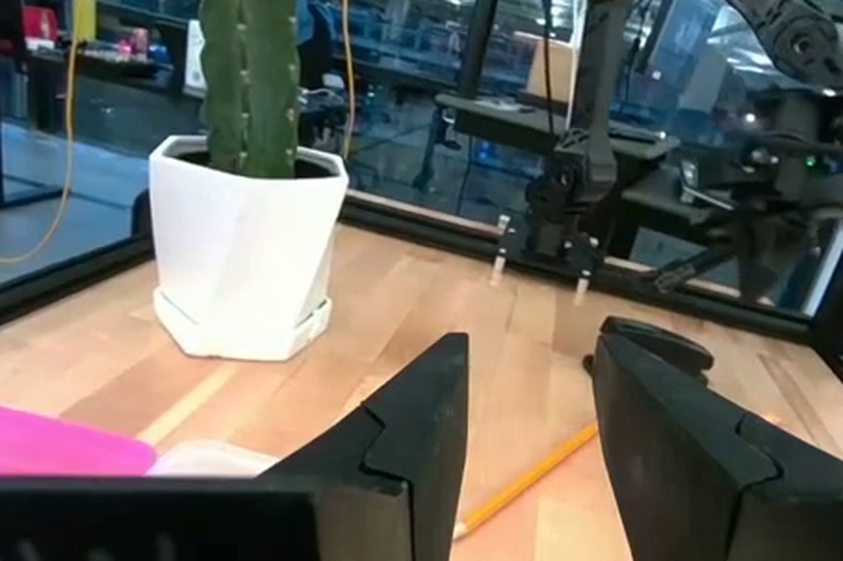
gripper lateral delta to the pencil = Left by 0.003 m.
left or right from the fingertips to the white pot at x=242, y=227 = Left.
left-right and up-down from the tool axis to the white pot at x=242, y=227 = Left by 0.166 m; down by 0.057 m.
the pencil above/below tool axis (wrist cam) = Down by 0.197 m.
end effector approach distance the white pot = 0.276 m.
